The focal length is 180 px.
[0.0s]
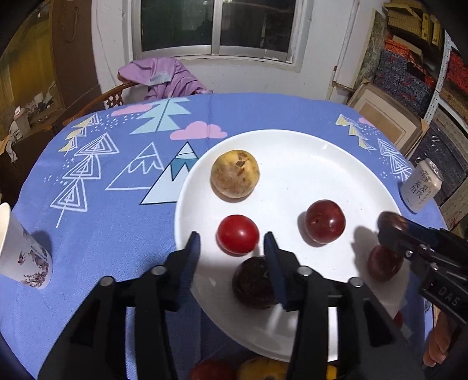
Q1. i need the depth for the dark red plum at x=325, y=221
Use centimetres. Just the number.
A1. 13.5

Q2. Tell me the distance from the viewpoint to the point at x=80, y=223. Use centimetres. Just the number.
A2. 15.2

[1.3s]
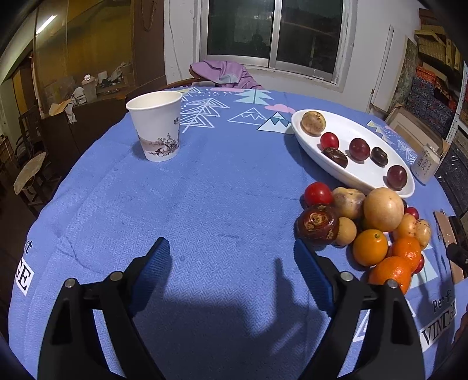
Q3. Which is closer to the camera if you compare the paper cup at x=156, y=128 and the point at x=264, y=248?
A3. point at x=264, y=248

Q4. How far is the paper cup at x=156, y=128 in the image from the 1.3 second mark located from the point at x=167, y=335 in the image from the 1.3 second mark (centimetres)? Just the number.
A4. 20.9

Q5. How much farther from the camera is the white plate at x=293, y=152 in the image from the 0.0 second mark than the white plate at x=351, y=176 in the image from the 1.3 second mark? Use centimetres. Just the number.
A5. 5.1

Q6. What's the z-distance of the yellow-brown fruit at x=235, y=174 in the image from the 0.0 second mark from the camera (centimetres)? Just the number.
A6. 15.5

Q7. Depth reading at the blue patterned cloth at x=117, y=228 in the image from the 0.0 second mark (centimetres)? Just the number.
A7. 15.6

